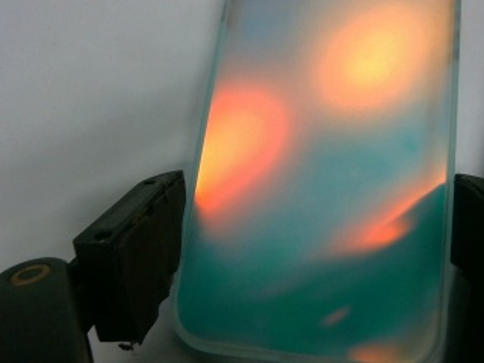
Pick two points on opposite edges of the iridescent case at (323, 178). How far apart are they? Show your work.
Actual span ≈ 7.3 cm
Edge pixels: (195, 172), (447, 184)
Apparent span = √((447 - 195)² + (184 - 172)²) = 252 px
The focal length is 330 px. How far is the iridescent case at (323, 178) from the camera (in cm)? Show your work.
Depth = focal length · actual span / apparent span = 330 · 7.3 / 252 = 9.6 cm
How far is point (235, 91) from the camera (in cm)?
10.6
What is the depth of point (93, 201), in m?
0.10
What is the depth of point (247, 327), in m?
0.09
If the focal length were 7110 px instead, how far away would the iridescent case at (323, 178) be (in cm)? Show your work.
Depth = focal length · actual span / apparent span = 7110 · 7.3 / 252 = 206.0 cm
